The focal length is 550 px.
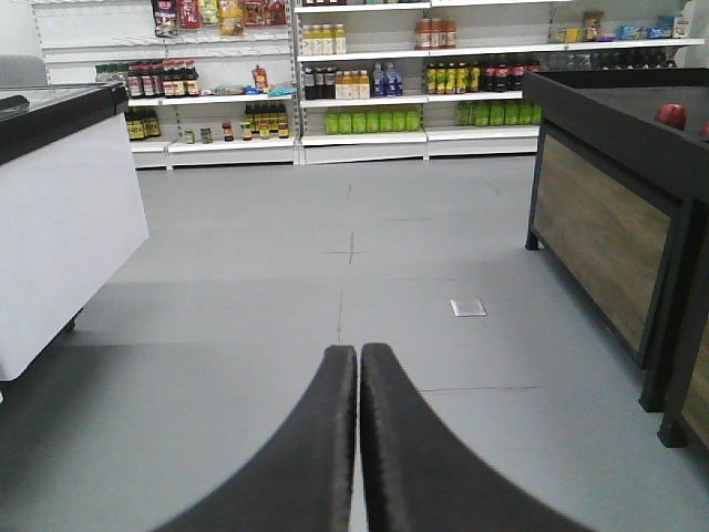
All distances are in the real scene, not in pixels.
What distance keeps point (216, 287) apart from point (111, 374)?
607 mm

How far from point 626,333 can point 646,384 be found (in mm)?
163

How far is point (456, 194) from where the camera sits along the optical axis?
3.249m

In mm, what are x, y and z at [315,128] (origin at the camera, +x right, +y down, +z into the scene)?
(-283, -933, 4235)

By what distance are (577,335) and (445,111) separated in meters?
2.682

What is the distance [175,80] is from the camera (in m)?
3.883

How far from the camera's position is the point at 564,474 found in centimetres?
131.9

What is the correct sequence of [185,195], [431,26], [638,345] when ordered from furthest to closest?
1. [431,26]
2. [185,195]
3. [638,345]

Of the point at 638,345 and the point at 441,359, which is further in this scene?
the point at 441,359

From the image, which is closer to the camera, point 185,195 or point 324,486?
point 324,486

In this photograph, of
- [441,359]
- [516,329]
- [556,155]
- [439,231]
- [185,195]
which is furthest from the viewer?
[185,195]

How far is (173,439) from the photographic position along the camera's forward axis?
148.0cm

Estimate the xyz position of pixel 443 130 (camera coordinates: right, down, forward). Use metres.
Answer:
(0.690, -0.892, 4.127)

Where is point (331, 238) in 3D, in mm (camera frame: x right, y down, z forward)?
(-99, -49, 2703)

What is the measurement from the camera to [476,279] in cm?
224.6

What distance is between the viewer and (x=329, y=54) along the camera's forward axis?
3.775 m

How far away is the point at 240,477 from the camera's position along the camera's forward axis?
0.226 feet

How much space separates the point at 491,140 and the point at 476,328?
233.8 cm

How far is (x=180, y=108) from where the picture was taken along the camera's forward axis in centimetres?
419.6

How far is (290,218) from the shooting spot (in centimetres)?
298.5

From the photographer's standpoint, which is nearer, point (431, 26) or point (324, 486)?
point (324, 486)

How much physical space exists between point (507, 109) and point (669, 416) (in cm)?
308.0

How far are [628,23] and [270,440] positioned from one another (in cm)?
468.9
